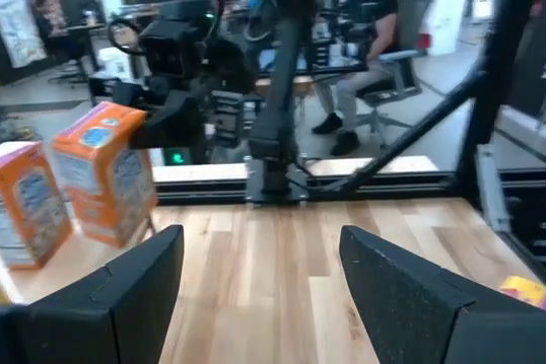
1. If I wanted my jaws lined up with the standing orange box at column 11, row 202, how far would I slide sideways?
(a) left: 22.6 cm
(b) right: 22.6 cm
a
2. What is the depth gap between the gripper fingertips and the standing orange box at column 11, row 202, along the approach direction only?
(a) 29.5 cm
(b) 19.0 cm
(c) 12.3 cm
b
